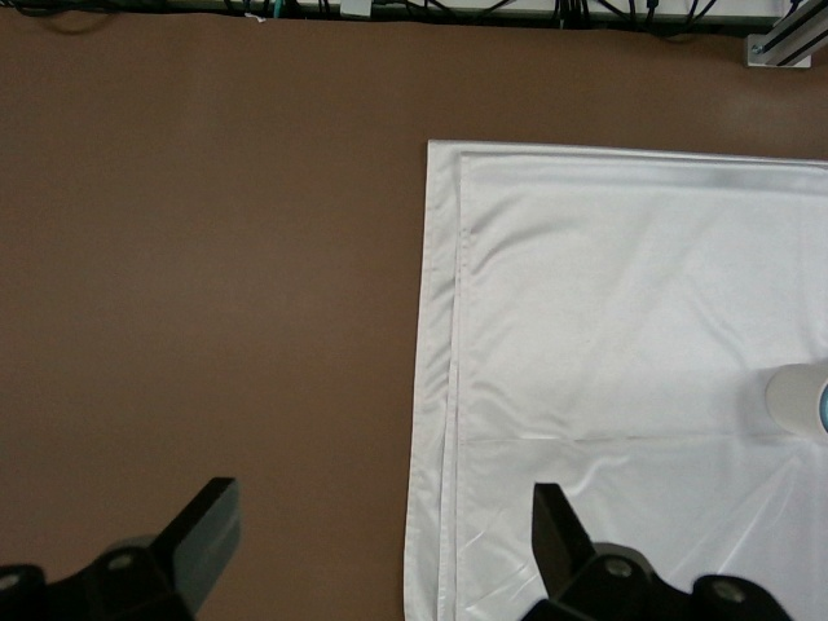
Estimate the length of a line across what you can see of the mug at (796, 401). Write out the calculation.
True size ≈ 8.3 cm
Edges: (796, 364), (796, 434)
Apparent size = 434 - 364 = 70 px
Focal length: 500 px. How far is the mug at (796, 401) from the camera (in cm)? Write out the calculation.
Distance = focal length · true size / apparent size = 500 · 8.3 / 70 = 59.3 cm
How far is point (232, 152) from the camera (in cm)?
62.1
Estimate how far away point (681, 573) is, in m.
0.614
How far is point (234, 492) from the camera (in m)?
0.151
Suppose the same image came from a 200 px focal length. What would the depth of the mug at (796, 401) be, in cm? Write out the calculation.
Distance = focal length · true size / apparent size = 200 · 8.3 / 70 = 23.7 cm
